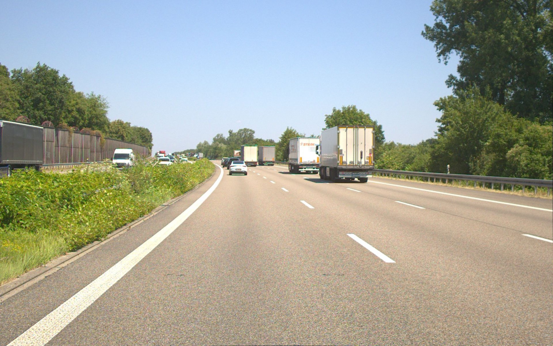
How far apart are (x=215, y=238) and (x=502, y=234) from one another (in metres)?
6.32

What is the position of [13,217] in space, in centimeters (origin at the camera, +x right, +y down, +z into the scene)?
(-429, 78, 1620)

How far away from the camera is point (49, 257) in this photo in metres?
14.4

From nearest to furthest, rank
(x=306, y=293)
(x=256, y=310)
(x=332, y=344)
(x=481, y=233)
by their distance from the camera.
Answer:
(x=332, y=344) < (x=256, y=310) < (x=306, y=293) < (x=481, y=233)

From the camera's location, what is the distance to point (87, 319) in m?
9.66

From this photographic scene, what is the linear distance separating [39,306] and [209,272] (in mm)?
3733

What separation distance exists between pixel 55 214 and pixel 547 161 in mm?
43118

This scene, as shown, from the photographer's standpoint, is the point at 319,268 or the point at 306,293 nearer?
the point at 306,293

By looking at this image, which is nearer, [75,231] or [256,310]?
[256,310]

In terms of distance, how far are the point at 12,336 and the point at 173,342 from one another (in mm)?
1440

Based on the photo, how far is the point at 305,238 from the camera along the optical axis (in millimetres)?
20014

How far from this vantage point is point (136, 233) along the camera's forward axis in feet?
68.8

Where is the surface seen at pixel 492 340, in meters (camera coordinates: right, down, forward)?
(1.89, 1.48, 8.60)

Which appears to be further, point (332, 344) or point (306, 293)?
point (306, 293)

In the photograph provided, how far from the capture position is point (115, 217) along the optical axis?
852 inches

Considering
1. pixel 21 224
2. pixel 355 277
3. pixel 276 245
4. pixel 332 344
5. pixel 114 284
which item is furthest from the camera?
pixel 276 245

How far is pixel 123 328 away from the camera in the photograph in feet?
30.0

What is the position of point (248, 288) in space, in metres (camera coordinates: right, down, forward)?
(-0.33, 1.45, 12.11)

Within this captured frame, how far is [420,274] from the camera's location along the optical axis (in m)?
13.7

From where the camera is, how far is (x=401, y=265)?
14.9m

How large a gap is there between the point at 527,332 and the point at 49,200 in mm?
11915

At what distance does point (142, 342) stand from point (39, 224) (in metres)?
9.42

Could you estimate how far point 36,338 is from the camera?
8.62 meters
